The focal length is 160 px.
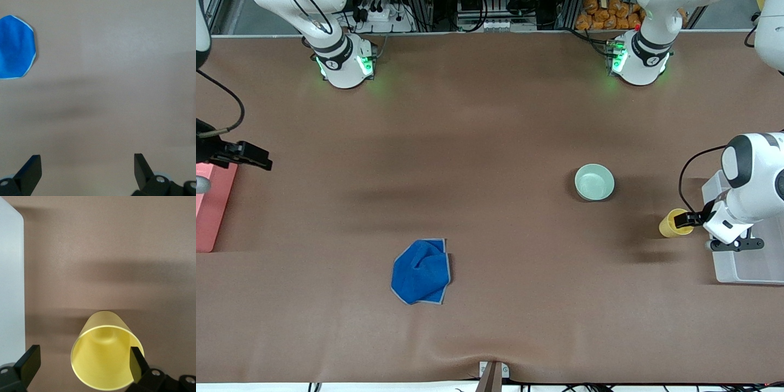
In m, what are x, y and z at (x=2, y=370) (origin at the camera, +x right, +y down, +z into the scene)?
(-0.064, 0.051, 0.104)

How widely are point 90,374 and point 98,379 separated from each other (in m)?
0.01

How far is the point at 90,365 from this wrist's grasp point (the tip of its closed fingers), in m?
0.05

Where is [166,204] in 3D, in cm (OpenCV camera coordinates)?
(9.0, -11.7, 20.9)

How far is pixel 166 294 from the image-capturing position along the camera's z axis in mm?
233

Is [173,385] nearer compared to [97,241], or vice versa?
[173,385]

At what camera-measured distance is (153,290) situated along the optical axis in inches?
9.12

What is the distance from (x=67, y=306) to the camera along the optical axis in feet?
0.78

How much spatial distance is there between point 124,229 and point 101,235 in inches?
1.27

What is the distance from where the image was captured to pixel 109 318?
0.634ft

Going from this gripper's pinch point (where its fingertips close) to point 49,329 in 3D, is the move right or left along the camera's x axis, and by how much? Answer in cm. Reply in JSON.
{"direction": "left", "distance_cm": 6.2}

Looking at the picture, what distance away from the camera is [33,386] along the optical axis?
0.873 ft

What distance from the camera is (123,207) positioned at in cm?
21.0

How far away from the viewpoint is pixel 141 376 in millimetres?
108

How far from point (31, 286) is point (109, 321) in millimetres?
130

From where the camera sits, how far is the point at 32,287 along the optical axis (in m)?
0.23

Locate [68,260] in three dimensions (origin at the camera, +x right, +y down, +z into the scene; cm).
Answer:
(-4.2, -4.6, 22.4)

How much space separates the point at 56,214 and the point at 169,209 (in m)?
0.15

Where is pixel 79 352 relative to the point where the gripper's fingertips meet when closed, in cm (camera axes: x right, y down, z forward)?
(-1.0, 0.9, 3.3)

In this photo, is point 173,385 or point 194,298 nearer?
point 173,385

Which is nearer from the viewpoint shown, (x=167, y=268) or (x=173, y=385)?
(x=173, y=385)

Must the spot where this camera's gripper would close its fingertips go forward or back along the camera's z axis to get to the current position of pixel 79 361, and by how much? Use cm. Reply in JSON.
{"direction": "forward", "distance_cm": 2.2}

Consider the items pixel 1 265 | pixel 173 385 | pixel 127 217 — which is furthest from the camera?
pixel 127 217

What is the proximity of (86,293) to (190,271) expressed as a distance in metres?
0.15

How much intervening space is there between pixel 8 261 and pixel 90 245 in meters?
0.10

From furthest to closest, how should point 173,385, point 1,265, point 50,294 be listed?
1. point 50,294
2. point 1,265
3. point 173,385

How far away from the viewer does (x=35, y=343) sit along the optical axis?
0.25 metres
